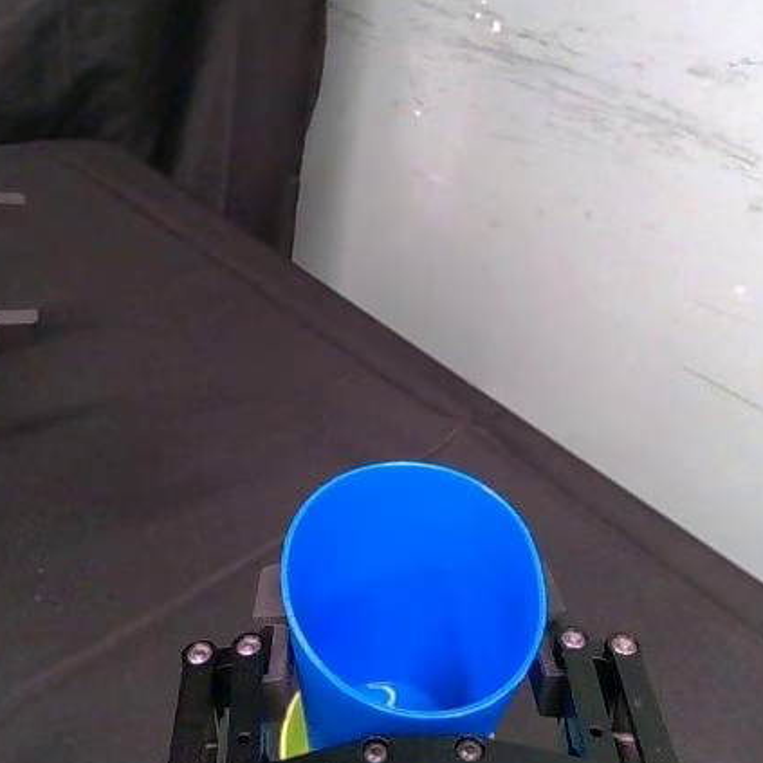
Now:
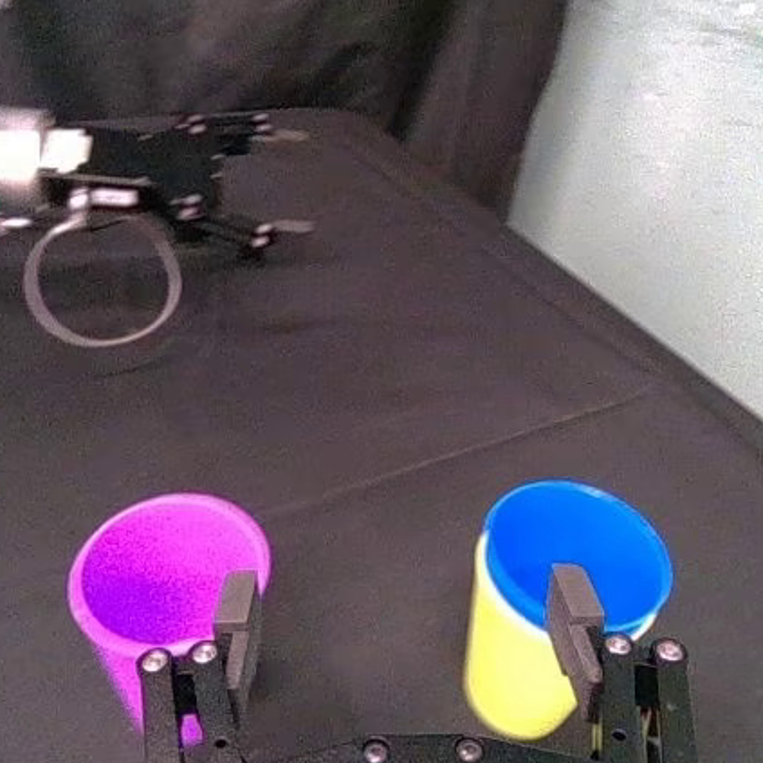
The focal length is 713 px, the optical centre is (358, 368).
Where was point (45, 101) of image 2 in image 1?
out of view
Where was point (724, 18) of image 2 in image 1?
[476, 35]
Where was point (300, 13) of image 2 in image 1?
[26, 34]
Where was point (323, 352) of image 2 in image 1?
[86, 448]
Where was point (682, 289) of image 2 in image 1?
[472, 302]
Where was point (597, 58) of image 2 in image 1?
[362, 75]
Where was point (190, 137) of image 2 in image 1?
out of view
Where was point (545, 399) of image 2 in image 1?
[349, 465]
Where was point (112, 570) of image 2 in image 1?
out of view
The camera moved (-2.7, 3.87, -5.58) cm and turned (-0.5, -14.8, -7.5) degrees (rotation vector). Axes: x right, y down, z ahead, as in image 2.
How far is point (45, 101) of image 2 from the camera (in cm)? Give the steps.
Match in image 1: out of view, so can't triangulate
Depth by eye ~ 77.2 cm
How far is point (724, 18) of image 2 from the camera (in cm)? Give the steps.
Match in image 1: (476, 35)
Lens distortion: small
Without the rotation = (476, 35) rotated by (0.5, 14.8, 7.5) degrees = (728, 30)
Shift in y = 30 - 18 = 12 px
Pixels from centre = 30 - 368 = -338 px
Depth = (focal length * move down - pixels from centre * move ahead) / shift = (713 * 3.87 - (-338) * (-5.58)) / 12 = (2759.31 - 1886.04) / 12 = 873.27 / 12 = 72.8 cm
